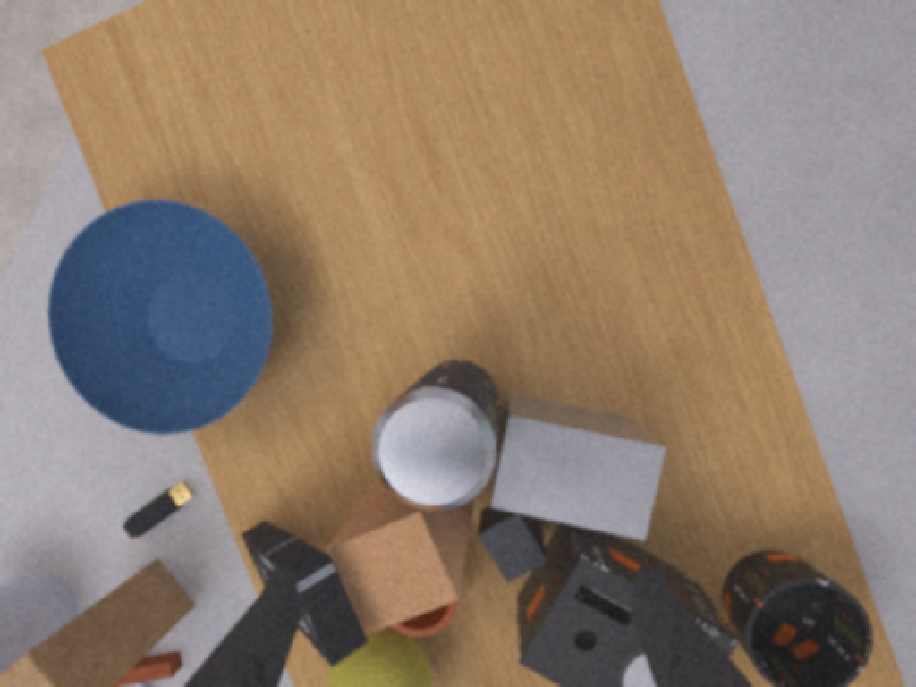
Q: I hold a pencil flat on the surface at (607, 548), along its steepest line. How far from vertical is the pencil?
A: roughly 0 degrees
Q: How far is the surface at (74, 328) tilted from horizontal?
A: roughly 49 degrees
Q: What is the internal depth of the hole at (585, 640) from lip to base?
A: roughly 8 millimeters
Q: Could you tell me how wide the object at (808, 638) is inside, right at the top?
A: roughly 61 millimeters
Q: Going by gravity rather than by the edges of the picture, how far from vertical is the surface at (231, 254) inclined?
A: roughly 46 degrees
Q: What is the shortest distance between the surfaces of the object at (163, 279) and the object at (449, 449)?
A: roughly 87 millimeters
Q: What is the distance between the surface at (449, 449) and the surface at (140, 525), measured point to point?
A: roughly 271 millimeters
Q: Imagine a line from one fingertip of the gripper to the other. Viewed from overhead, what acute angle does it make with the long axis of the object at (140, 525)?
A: roughly 35 degrees
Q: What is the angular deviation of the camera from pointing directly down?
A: roughly 6 degrees
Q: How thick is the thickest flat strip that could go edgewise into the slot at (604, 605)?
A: roughly 8 millimeters
